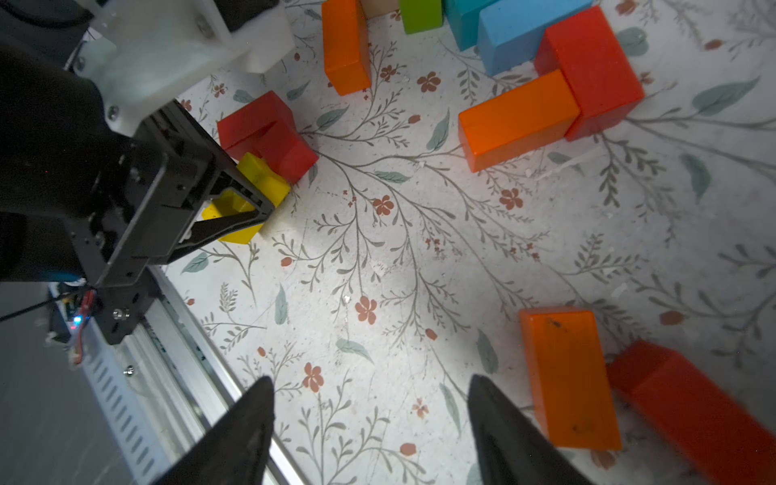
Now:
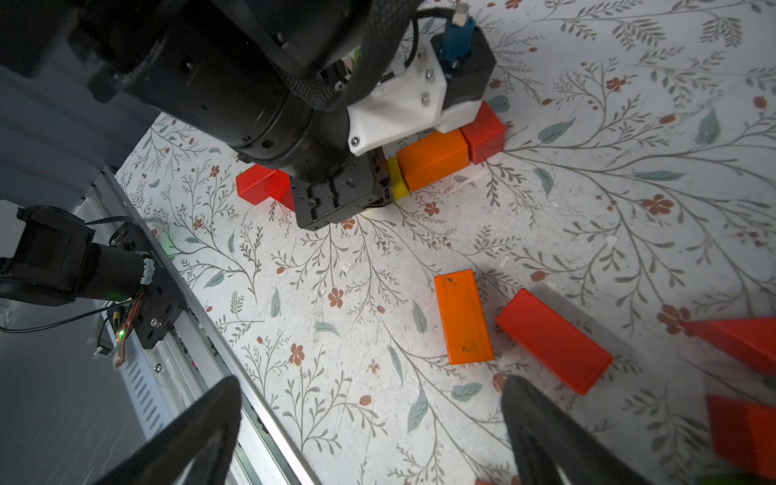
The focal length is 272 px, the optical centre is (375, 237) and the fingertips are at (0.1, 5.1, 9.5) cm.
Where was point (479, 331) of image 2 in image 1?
[601, 408]
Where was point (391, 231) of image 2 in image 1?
[448, 226]
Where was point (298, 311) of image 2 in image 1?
[312, 320]
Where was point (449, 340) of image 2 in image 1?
[550, 412]
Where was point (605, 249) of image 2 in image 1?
out of view
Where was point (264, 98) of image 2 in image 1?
out of view
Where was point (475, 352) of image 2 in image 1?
[593, 436]
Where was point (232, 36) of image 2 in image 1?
out of view
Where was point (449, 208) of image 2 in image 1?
[539, 202]
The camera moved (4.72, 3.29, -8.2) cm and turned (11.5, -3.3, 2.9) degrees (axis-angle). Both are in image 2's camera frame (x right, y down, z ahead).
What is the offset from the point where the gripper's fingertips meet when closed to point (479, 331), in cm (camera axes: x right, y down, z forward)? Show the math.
Match in image 1: (601, 408)
Lens distortion: small
Without the rotation = (601, 408) rotated by (-11.5, 3.3, -2.9) degrees = (684, 495)
Parallax in x = 684 - 479 = 205 px
Pixels from centre = 684 - 375 = 309 px
Depth = (focal length · move right - pixels from centre · move ahead) / parallax = (272 · 4.72 - 309 · (-8.2)) / 205 = (1283.84 - (-2533.8)) / 205 = 3817.64 / 205 = 18.6 cm
Right of the camera ≈ 7.1 cm
Down from the camera ≈ 6.0 cm
From the fingertips = (right, down, depth) - fingertips = (7.1, 6.0, 18.6) - (0.1, 5.1, 9.5) = (7.0, 0.9, 9.1) cm
Would closing now pinch that exact spot? no
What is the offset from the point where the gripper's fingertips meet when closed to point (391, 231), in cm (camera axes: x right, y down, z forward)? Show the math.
Match in image 1: (448, 226)
Lens distortion: small
Without the rotation = (448, 226) rotated by (-11.5, 3.3, -2.9) degrees = (467, 277)
Parallax in x = 467 - 391 = 76 px
Pixels from centre = 467 - 375 = 92 px
Depth = (focal length · move right - pixels from centre · move ahead) / parallax = (272 · 4.72 - 92 · (-8.2)) / 76 = (1283.84 - (-754.4)) / 76 = 2038.24 / 76 = 26.8 cm
Right of the camera = (x - centre x) · depth / focal length = (391 - 375) · 26.8 / 272 = 1.6 cm
Down from the camera = (y - centre y) · depth / focal length = (231 - 237) · 26.8 / 272 = -0.6 cm
From the fingertips = (right, down, depth) - fingertips = (1.6, -0.6, 26.8) - (0.1, 5.1, 9.5) = (1.5, -5.7, 17.3) cm
Would closing now pinch that exact spot? no
